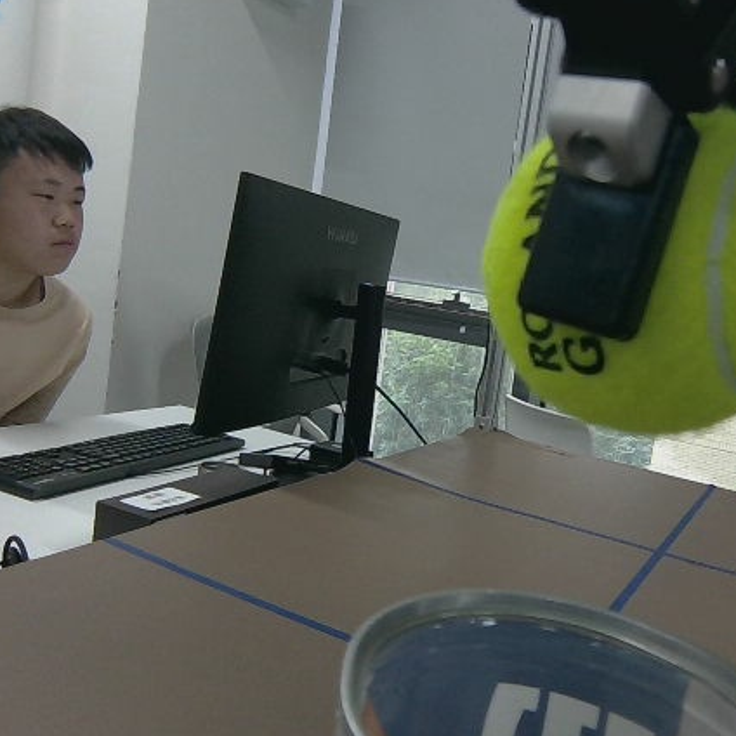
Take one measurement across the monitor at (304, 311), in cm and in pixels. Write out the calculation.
Real span ≈ 31.3 cm
Edges: (284, 417), (326, 197)
Apparent span = √((326 − 284)² + (417 − 197)²) = 224 px
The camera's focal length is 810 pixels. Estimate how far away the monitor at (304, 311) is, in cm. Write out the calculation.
Distance = focal length × real span / apparent span = 810 × 31.3 / 224 = 113.2 cm
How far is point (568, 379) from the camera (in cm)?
14.8
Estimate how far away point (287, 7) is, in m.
2.575
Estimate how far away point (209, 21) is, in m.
2.291
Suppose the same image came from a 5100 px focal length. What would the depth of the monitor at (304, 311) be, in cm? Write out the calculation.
Distance = focal length × real span / apparent span = 5100 × 31.3 / 224 = 712.6 cm
